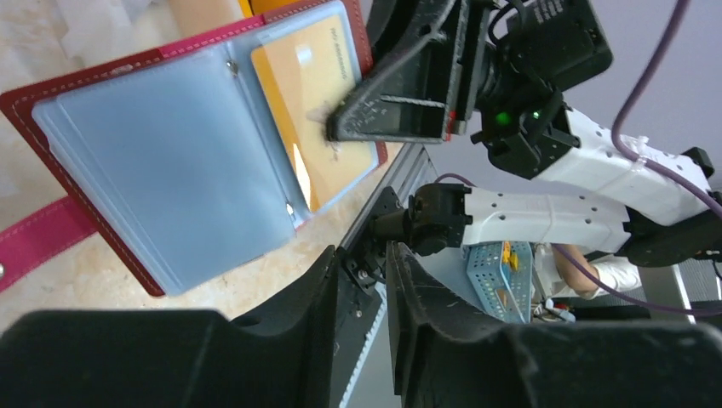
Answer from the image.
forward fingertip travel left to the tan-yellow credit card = 76 mm.
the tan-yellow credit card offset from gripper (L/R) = 30 mm to the left.
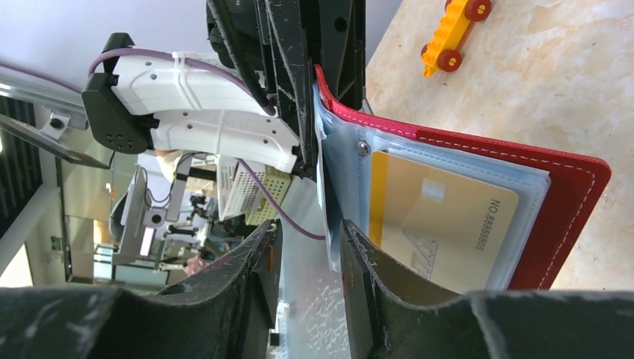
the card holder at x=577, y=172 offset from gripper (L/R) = 82 mm to the right.
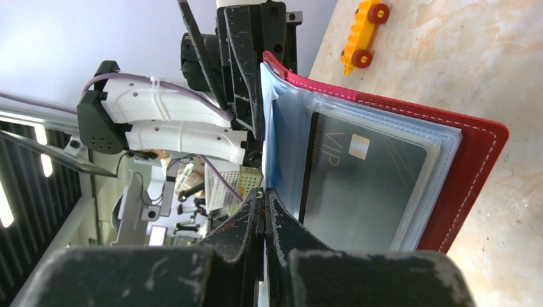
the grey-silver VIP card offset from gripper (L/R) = 47 mm to the right.
